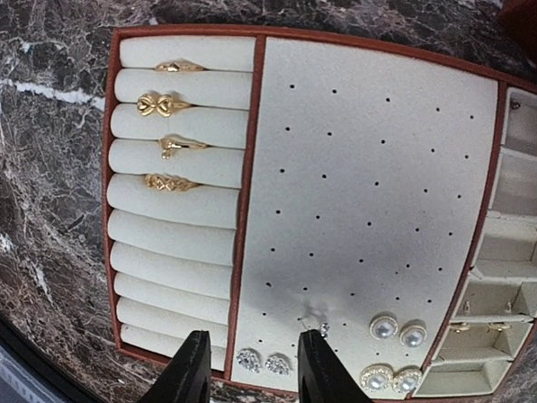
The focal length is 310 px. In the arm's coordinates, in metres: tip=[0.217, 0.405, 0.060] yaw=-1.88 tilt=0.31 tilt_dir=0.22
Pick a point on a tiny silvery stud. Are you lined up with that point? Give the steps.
Tiny silvery stud: at (276, 362)
Going straight down, the gripper lands at: (263, 308)
Gap right in the image ≈ 0.007 m
Gap up in the image ≈ -0.027 m
Image right, in the arm's axes = (cos(yaw), sin(yaw)) = (cos(-1.88), sin(-1.88)) = (-0.304, -0.953)
Image up, in the arm's axes = (-sin(yaw), cos(yaw)) = (0.953, -0.304)
Move = gap right × image right + gap up × image up = 0.007 × (-0.304, -0.953) + (-0.027) × (0.953, -0.304) = (-0.028, 0.002) m
Goal = tip + move = (0.217, 0.405) + (-0.028, 0.002) = (0.189, 0.407) m
Length of the move = √((-0.028)² + 0.002²) = 0.028 m
Lined up (within 0.02 m)? 0.028 ≥ 0.02, so no
